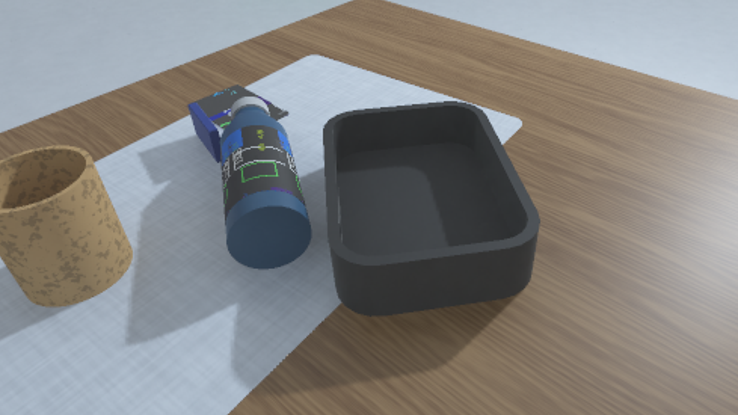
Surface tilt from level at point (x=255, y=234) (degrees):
90
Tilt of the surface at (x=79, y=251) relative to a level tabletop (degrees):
90
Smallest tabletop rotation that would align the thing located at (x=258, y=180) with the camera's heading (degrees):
11
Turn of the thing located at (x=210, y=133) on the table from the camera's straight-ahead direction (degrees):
28
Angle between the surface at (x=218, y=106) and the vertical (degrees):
90
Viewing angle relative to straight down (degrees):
50
